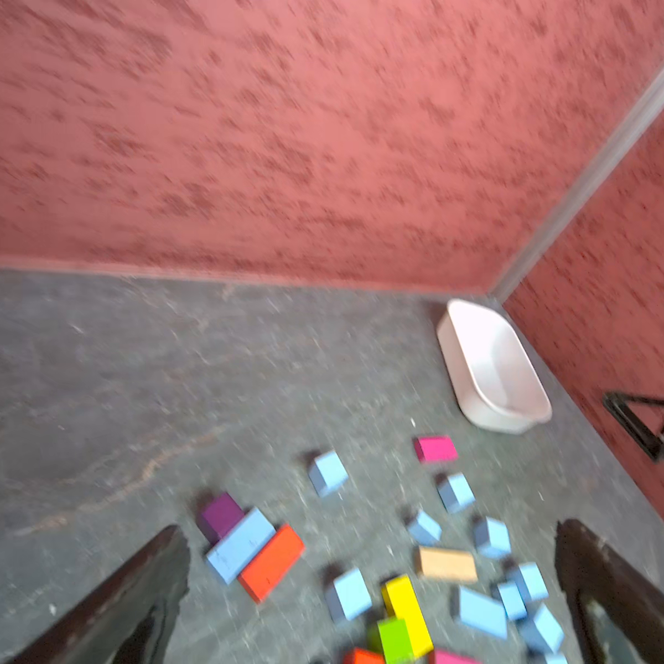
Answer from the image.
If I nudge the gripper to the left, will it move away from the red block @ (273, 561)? No
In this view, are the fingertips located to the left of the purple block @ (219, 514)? No
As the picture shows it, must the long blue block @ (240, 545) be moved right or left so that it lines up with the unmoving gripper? Right
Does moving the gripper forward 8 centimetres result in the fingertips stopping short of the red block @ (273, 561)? Yes
